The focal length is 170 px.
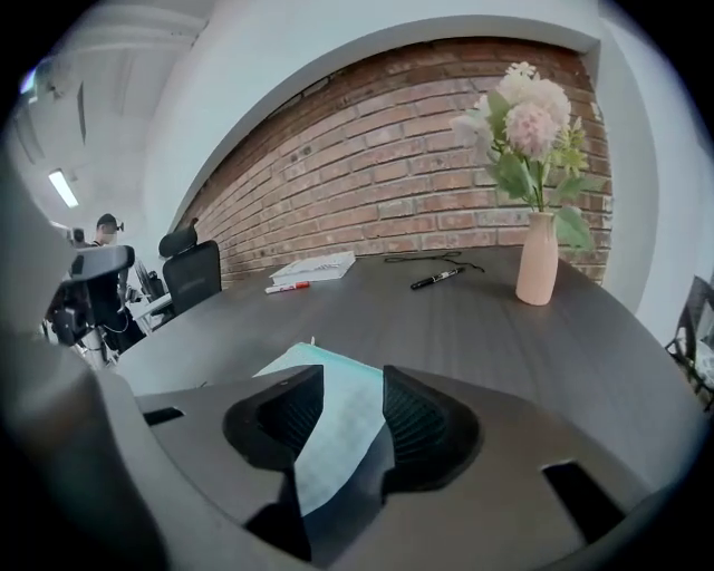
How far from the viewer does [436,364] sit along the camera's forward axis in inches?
6.12

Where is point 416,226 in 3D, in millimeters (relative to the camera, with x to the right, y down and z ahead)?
(192, -177, 501)

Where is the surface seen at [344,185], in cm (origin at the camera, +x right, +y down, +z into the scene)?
(-4.0, -33.8, 53.7)

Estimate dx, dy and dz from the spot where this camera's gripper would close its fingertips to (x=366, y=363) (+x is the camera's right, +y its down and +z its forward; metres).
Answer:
(0.019, 0.038, 0.074)

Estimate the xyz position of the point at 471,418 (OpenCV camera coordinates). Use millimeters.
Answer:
(41, 48, 43)

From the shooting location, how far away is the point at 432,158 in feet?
1.302

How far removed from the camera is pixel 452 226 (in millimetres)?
456

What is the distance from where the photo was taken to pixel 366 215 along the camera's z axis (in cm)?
55.3

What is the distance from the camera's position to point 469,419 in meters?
0.043

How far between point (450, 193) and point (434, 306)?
1.228 feet

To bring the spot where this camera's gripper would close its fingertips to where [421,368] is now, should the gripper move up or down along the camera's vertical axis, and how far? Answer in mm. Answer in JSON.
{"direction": "down", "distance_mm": 35}

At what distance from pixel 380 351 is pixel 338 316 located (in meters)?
0.114

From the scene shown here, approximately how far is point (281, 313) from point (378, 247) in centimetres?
39.1

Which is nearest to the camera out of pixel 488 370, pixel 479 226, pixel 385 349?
pixel 488 370

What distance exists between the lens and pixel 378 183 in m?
0.490

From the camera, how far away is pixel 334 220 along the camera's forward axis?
0.608 m

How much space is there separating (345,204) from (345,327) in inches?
18.38

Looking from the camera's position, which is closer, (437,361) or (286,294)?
(437,361)

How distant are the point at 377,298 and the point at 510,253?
39.0 centimetres

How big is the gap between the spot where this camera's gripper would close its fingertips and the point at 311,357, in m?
0.110

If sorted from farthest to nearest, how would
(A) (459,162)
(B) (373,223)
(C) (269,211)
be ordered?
1. (C) (269,211)
2. (B) (373,223)
3. (A) (459,162)

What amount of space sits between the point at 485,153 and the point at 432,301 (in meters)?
0.459

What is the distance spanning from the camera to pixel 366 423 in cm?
11.5

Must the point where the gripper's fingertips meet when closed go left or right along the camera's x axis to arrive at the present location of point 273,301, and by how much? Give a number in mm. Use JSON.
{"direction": "left", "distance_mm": 206}

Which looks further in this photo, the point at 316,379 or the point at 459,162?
the point at 459,162

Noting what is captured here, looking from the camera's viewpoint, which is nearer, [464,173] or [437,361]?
[437,361]

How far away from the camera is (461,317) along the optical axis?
209 millimetres
